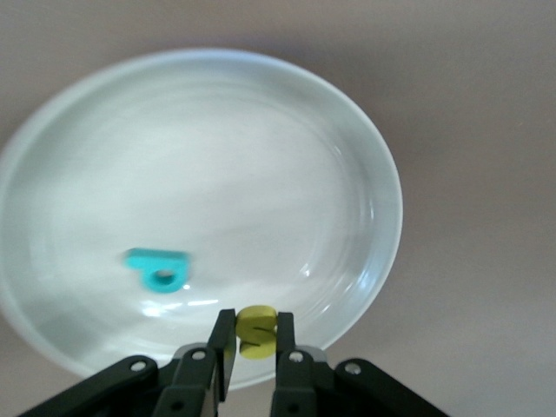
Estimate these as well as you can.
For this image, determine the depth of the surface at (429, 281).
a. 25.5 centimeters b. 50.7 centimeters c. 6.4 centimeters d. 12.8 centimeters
a.

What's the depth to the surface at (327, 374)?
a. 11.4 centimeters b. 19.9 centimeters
a.

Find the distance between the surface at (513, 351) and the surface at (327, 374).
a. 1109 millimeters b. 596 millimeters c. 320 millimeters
c.

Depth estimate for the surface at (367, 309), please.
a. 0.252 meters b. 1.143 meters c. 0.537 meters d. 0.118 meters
a.

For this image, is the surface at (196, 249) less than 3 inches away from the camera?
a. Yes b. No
b.

